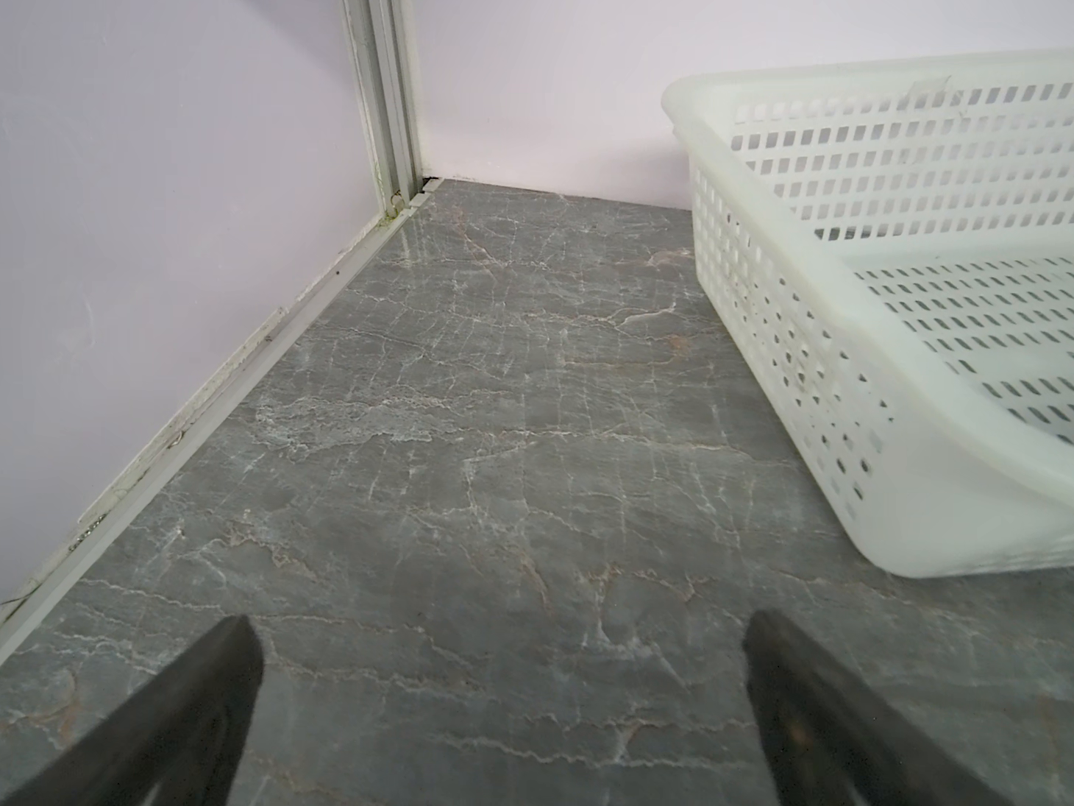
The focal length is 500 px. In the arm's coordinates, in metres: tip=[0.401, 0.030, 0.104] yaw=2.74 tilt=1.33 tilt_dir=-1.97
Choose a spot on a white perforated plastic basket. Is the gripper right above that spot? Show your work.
White perforated plastic basket: at (941, 214)
Going straight down, the gripper lands at: (497, 776)
Gap right in the image ≈ 0.291 m
Gap up in the image ≈ 0.254 m
Image right, in the arm's axes = (cos(yaw), sin(yaw)) = (cos(2.74), sin(2.74)) = (-0.920, 0.391)
Image up, in the arm's axes = (-sin(yaw), cos(yaw)) = (-0.391, -0.920)
Move = gap right × image right + gap up × image up = 0.291 × (-0.920, 0.391) + 0.254 × (-0.391, -0.920) = (-0.367, -0.120) m
Target = tip + move = (0.401, 0.030) + (-0.367, -0.120) = (0.034, -0.090) m
Length of the move = √((-0.367)² + (-0.120)²) = 0.386 m
Lined up (within 0.02 m)? 0.386 ≥ 0.02, so no
